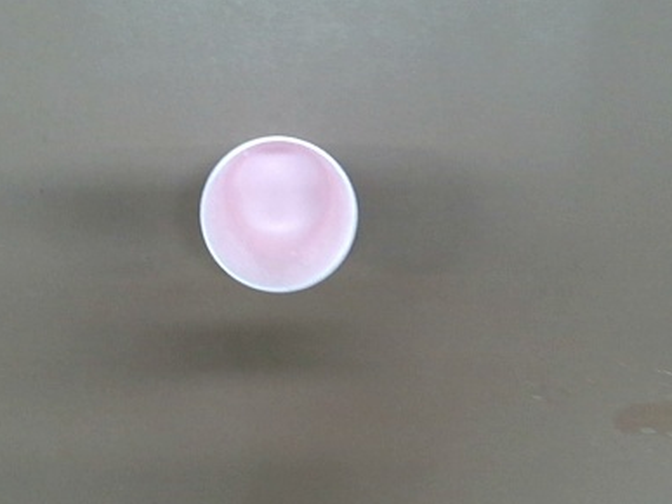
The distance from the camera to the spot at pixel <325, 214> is 384mm.
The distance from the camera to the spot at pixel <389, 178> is 408mm.
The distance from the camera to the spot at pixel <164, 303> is 411mm.
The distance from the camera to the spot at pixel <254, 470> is 445mm.
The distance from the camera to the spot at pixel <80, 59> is 371mm.
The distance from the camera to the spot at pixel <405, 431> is 450mm.
